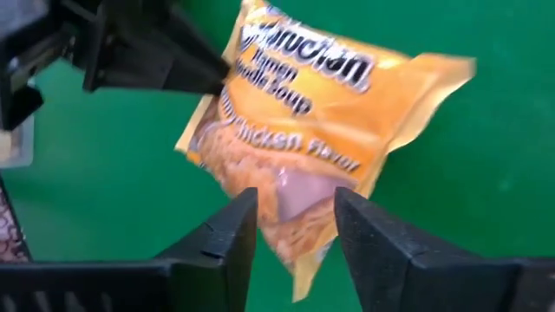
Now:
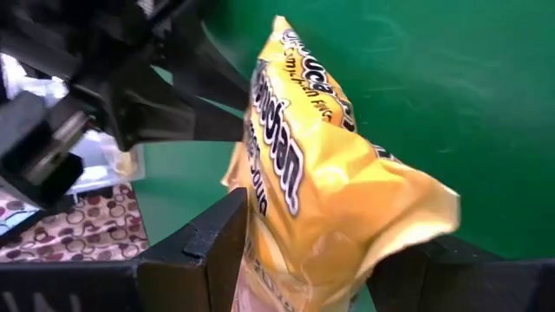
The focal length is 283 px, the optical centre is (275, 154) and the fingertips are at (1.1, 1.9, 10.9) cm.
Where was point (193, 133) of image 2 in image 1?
[164, 82]
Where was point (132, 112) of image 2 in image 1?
[114, 44]
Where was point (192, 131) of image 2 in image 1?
[164, 79]
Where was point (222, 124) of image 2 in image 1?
[195, 75]
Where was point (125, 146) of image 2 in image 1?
[91, 86]
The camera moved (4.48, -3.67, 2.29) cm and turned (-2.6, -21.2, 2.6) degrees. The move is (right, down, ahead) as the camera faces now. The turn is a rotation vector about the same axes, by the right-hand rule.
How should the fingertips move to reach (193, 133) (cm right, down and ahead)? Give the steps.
Match in image 1: (164, 82)
Lens distortion: small
Without the rotation = (164, 82) rotated by (2.6, 21.2, -2.6) degrees = (270, 76)
Parallax in x = 270 - 193 = 77 px
Pixels from centre = 270 - 275 = -5 px
Depth = (focal length * move right - pixels from centre * move ahead) / parallax = (283 * 4.48 - (-5) * 2.29) / 77 = (1267.84 - (-11.45)) / 77 = 1279.29 / 77 = 16.6 cm
Right of the camera = (x - centre x) * depth / focal length = (193 - 275) * 16.6 / 283 = -4.8 cm
Down from the camera = (y - centre y) * depth / focal length = (133 - 154) * 16.6 / 283 = -1.2 cm
From the fingertips = (right, down, depth) - fingertips = (-4.8, -1.2, 16.6) - (1.1, 1.9, 10.9) = (-5.9, -3.1, 5.7) cm
Between the fingers? no
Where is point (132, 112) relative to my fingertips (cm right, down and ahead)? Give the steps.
Match in image 1: (114, 44)
Lens distortion: small
Without the rotation = (114, 44) rotated by (2.6, 21.2, -2.6) degrees = (227, 48)
Parallax in x = 227 - 132 = 95 px
Pixels from centre = 227 - 275 = -48 px
Depth = (focal length * move right - pixels from centre * move ahead) / parallax = (283 * 4.48 - (-48) * 2.29) / 95 = (1267.84 - (-109.92)) / 95 = 1377.76 / 95 = 14.5 cm
Right of the camera = (x - centre x) * depth / focal length = (132 - 275) * 14.5 / 283 = -7.3 cm
Down from the camera = (y - centre y) * depth / focal length = (112 - 154) * 14.5 / 283 = -2.2 cm
From the fingertips = (right, down, depth) - fingertips = (-7.3, -2.2, 14.5) - (1.1, 1.9, 10.9) = (-8.4, -4.1, 3.6) cm
Between the fingers? no
